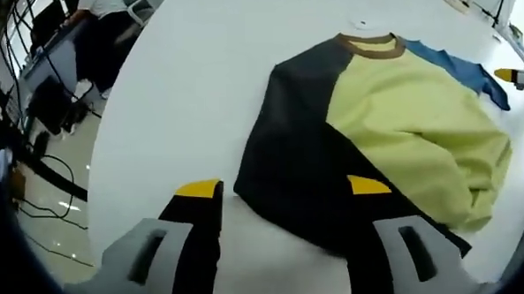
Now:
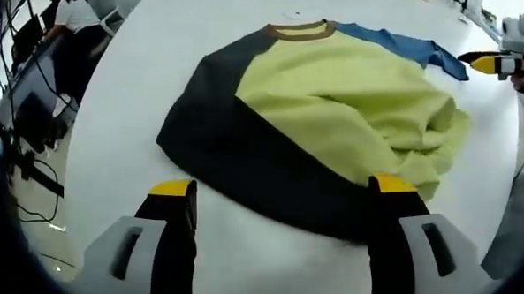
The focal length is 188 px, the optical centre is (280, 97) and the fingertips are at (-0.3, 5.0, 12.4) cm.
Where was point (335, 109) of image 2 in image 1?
[430, 150]
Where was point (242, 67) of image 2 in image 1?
[328, 86]
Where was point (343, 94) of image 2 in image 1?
[430, 131]
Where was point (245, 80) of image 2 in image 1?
[333, 104]
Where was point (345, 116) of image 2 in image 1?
[439, 158]
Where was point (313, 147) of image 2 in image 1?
[410, 189]
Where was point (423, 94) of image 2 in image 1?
[491, 135]
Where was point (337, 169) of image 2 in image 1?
[427, 211]
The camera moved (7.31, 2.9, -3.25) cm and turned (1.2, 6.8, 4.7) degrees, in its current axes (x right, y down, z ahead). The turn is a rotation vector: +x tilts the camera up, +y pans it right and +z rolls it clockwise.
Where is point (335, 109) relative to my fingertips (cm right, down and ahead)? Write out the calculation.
In image 1: (430, 150)
Lens distortion: too large to triangulate
Depth by eye ≈ 16.3 cm
Right of the camera = (x − centre x) × depth ÷ focal length = (335 − 280) × 16.3 ÷ 188 = 4.8 cm
Down from the camera = (y − centre y) × depth ÷ focal length = (109 − 97) × 16.3 ÷ 188 = 1.0 cm
From the fingertips = (right, down, depth) − fingertips = (4.8, 1.0, 16.3) − (-0.3, 5.0, 12.4) = (5.1, -4.0, 3.9) cm
If I closed now, would that point be between the fingertips? no
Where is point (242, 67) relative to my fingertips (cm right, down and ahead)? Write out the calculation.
In image 1: (328, 86)
Lens distortion: small
Without the rotation = (328, 86) rotated by (-1.2, -6.8, -4.7) degrees = (304, 87)
Parallax in x = 304 − 242 = 62 px
Pixels from centre = 304 − 280 = 24 px
Depth = (focal length × move right − pixels from centre × move ahead) ÷ parallax = (188 × 7.31 − 24 × (-3.25)) ÷ 62 = (1374.28 − (-78)) ÷ 62 = 1452.28 ÷ 62 = 23.4 cm
Right of the camera = (x − centre x) × depth ÷ focal length = (242 − 280) × 23.4 ÷ 188 = -4.7 cm
Down from the camera = (y − centre y) × depth ÷ focal length = (67 − 97) × 23.4 ÷ 188 = -3.7 cm
From the fingertips = (right, down, depth) − fingertips = (-4.7, -3.7, 23.4) − (-0.3, 5.0, 12.4) = (-4.4, -8.7, 11.0) cm
If I closed now, would that point be between the fingertips? no
